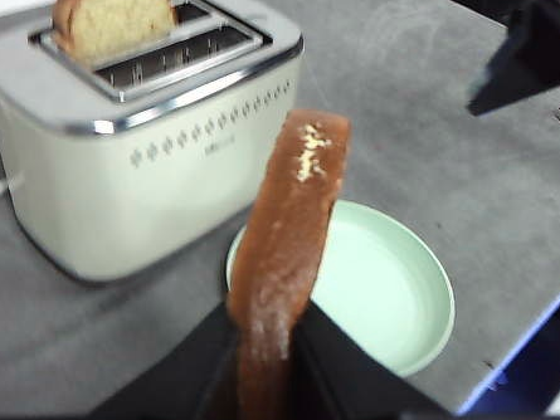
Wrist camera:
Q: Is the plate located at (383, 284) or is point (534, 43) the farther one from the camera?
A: plate located at (383, 284)
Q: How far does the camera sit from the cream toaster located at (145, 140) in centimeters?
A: 39.3
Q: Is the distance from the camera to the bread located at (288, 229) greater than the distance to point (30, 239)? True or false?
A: false
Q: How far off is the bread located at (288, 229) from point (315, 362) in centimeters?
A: 2.7
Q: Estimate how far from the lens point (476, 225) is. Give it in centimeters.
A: 61.2
